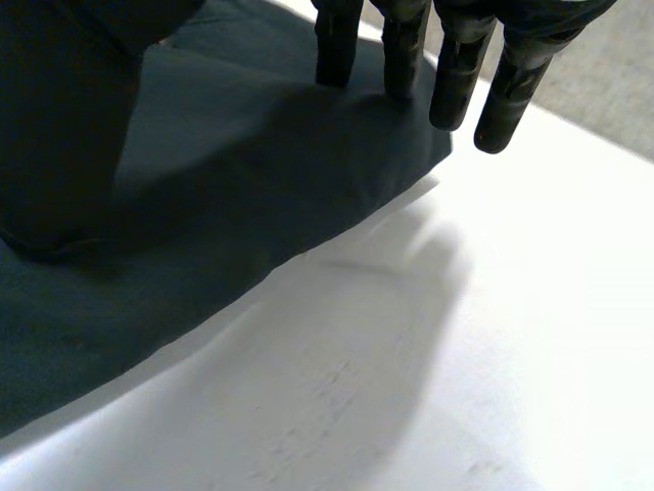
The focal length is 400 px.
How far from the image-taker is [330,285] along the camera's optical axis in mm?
156

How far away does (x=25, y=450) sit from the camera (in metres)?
0.088

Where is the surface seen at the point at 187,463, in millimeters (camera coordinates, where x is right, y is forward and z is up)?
(-33, 96, -53)

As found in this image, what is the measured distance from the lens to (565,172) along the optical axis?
0.354 metres

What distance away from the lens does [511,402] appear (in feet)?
0.462

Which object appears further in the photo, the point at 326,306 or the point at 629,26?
the point at 629,26

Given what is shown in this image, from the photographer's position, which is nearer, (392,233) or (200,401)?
(200,401)

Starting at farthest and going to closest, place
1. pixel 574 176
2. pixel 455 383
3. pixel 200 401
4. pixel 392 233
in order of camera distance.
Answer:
pixel 574 176 > pixel 392 233 > pixel 455 383 > pixel 200 401

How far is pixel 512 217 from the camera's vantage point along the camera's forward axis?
24.9 cm

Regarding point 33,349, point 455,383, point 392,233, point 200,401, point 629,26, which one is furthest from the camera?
point 629,26

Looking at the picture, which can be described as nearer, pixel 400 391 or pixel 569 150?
pixel 400 391

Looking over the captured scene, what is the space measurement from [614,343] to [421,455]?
12.8cm

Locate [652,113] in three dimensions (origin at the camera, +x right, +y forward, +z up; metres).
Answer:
(0.402, 0.487, 0.158)

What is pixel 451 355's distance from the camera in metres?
0.148

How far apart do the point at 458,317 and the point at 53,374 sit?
13.8cm

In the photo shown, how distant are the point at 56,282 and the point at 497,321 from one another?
15.9cm

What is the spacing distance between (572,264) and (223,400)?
0.210m

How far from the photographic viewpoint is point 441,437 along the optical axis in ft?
0.402

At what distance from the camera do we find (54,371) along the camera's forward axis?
0.088 metres

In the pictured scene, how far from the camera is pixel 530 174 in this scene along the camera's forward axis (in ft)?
1.051

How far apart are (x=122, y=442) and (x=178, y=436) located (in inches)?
0.50

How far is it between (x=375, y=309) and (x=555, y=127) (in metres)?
0.450

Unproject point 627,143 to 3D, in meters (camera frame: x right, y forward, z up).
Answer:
(0.391, 0.511, 0.126)
